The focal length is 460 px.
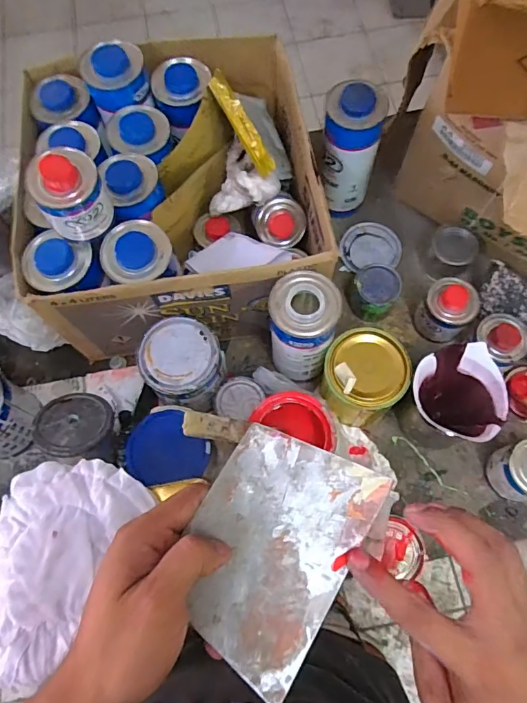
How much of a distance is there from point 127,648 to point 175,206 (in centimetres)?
52.2

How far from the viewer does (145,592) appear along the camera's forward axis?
0.233m

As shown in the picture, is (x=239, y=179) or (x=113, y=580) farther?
(x=239, y=179)

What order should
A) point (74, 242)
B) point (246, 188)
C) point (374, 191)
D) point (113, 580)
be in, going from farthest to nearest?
point (374, 191) > point (246, 188) > point (74, 242) > point (113, 580)

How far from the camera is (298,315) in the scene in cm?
52.9

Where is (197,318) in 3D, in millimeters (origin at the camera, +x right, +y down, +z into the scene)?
(-90, -46, 625)

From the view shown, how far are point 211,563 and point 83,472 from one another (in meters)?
0.201

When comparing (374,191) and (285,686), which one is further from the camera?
(374,191)

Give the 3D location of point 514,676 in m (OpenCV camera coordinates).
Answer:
(0.134, 0.173, 0.244)

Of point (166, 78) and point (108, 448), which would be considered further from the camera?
point (166, 78)

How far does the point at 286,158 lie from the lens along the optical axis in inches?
27.97

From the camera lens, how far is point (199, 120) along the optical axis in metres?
0.635

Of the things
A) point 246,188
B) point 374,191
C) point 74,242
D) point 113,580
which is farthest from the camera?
point 374,191

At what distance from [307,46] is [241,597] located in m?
2.390

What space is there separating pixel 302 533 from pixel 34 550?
0.232 m

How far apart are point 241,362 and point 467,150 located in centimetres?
43.7

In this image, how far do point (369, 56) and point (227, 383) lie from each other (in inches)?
83.78

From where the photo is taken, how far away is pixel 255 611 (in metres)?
0.271

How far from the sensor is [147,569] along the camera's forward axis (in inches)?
9.65

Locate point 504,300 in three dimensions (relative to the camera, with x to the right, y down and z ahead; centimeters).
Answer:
(36.4, -7.7, 69.0)

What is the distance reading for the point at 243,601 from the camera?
0.891ft

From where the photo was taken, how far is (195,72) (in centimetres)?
64.1

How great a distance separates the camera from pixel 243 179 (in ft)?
2.051
